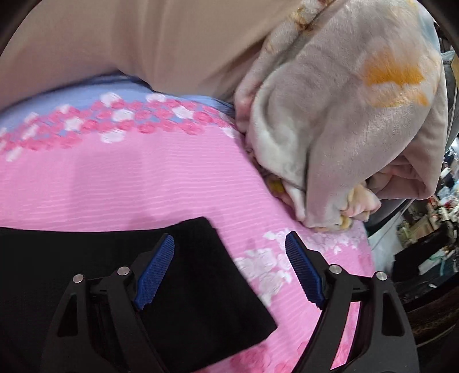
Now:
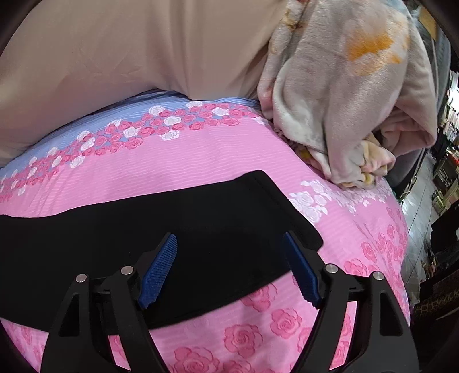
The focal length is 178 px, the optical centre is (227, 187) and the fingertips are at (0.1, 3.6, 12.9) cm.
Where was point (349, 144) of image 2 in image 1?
[339, 188]
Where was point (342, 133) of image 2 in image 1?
[333, 173]
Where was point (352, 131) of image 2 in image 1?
[347, 174]
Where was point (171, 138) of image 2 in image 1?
[113, 141]
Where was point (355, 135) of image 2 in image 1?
[350, 179]
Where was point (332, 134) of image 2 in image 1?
[318, 170]
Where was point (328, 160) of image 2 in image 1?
[304, 198]
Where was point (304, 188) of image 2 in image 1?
[268, 243]
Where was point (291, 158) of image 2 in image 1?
[258, 195]
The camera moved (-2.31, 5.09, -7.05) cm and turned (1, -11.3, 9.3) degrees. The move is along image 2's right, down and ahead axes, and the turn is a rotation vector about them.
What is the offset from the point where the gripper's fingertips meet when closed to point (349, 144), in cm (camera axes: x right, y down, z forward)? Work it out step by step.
Same point in image 1: (339, 188)
Lens distortion: too large to triangulate
Estimated depth ≈ 23.7 cm
Right of the camera ≈ 20.0 cm
Down from the camera ≈ -7.1 cm
From the fingertips = (right, down, depth) - fingertips = (20.0, -7.1, 23.7) - (0.1, 3.6, 12.9) = (19.9, -10.7, 10.8) cm
Between the fingers? no
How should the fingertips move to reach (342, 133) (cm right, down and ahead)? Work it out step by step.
Same point in image 1: (333, 173)
Lens distortion: too large to triangulate
Estimated depth ≈ 24.1 cm
Right of the camera ≈ 19.1 cm
Down from the camera ≈ -8.9 cm
From the fingertips = (right, down, depth) - fingertips = (19.1, -8.9, 24.1) - (0.1, 3.6, 12.9) = (19.0, -12.5, 11.2) cm
Between the fingers? no
